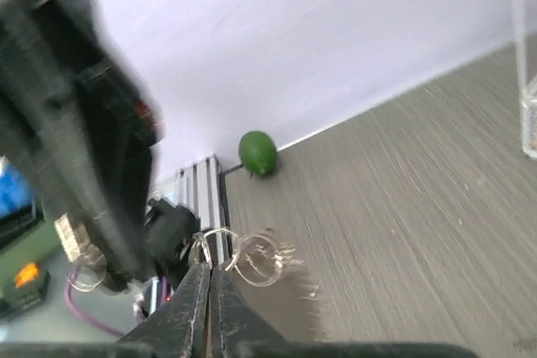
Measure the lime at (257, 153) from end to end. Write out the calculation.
True span ≈ 7.2 cm
Opposite edges: (257, 131), (257, 174)
Apparent span = 174 − 131 = 43 px
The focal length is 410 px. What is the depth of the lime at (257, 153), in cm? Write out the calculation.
Distance from the camera = focal length × true span / apparent span = 410 × 7.2 / 43 = 68.7 cm
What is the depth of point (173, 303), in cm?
10.3
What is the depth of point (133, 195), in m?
0.204
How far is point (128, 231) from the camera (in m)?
0.185
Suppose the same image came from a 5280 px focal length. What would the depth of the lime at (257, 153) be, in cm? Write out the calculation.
Distance from the camera = focal length × true span / apparent span = 5280 × 7.2 / 43 = 884.1 cm
